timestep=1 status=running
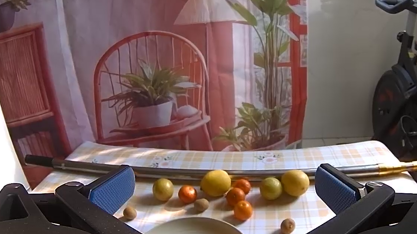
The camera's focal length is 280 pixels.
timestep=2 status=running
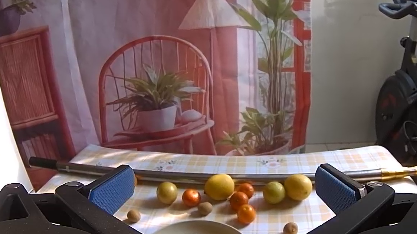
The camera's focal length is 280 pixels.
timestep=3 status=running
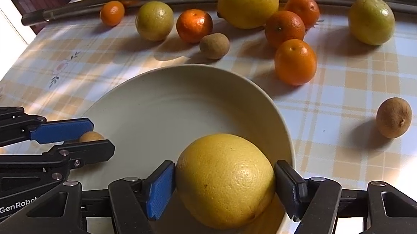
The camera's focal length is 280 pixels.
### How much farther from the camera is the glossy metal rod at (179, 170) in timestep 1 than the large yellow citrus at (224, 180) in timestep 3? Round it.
50 cm

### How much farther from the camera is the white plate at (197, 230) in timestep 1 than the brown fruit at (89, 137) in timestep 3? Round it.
26 cm

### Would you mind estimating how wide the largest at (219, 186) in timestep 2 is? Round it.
7 cm

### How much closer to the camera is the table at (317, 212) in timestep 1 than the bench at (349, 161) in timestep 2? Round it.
18 cm

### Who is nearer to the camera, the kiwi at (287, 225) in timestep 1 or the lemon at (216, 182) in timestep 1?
the kiwi

